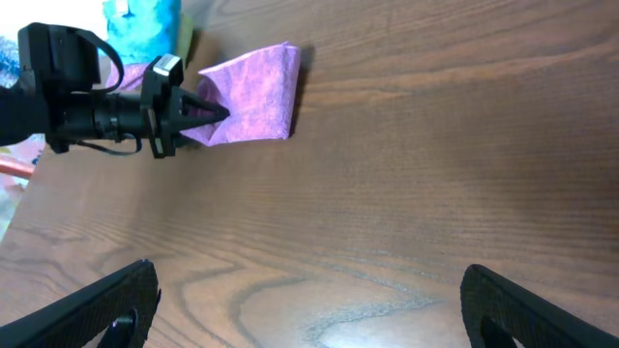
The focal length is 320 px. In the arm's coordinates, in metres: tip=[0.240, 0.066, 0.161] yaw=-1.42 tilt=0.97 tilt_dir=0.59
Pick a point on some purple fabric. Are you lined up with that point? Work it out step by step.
Purple fabric: at (250, 83)
Going straight down, the gripper lands at: (433, 301)
Offset right in the image ≈ -0.169 m
Offset up in the image ≈ 0.246 m
Image right, in the arm's axes = (cos(yaw), sin(yaw)) = (cos(-1.42), sin(-1.42)) = (0.150, -0.989)
Image up, in the arm's axes = (-sin(yaw), cos(yaw)) = (0.989, 0.150)
Move = offset right × image right + offset up × image up = -0.169 × (0.150, -0.989) + 0.246 × (0.989, 0.150) = (0.218, 0.204) m
Goal = tip + move = (0.240, 0.066) + (0.218, 0.204) = (0.458, 0.270) m
Distance to move = √(0.218² + 0.204²) = 0.299 m
Lined up (within 0.02 m)? 0.299 ≥ 0.02, so no
